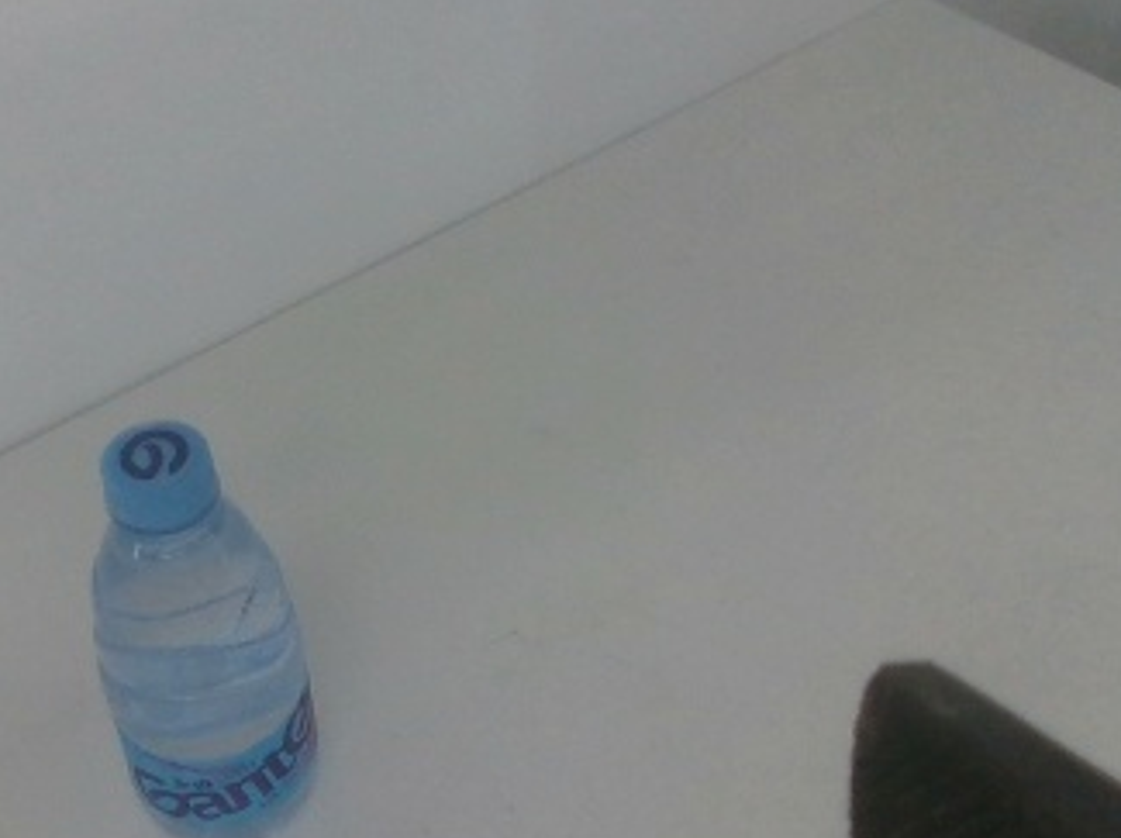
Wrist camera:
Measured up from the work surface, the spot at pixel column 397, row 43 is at 4.5in.
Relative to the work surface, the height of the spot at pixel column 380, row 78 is 4.0in.
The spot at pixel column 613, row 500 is 0.0in above the work surface.
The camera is 18.6in above the work surface.
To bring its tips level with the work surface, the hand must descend 14.6in.
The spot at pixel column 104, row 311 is 1.9in above the work surface.
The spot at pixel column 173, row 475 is 6.6in above the work surface.
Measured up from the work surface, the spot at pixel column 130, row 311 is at 1.6in.
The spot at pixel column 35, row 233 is 4.0in above the work surface.
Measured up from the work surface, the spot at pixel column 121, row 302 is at 1.9in.
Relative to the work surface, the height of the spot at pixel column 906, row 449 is 0.0in.
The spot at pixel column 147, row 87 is 5.7in above the work surface.
